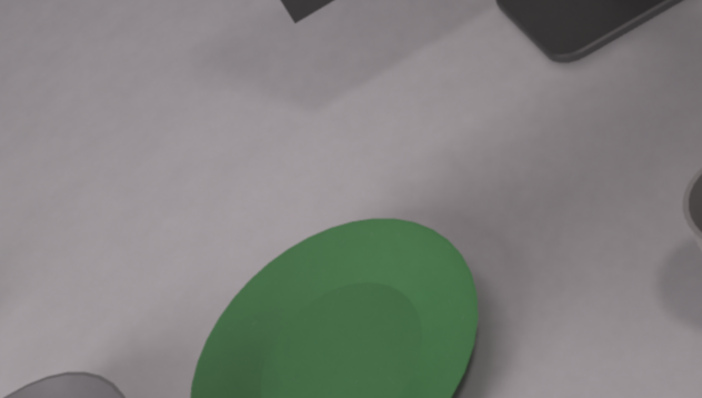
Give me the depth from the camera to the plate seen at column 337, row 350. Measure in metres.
0.584
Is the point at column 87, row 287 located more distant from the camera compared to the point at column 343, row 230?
Yes.
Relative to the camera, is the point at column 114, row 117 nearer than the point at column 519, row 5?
No.
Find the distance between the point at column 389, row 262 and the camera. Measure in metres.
0.612
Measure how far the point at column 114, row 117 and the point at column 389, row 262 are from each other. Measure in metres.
0.589
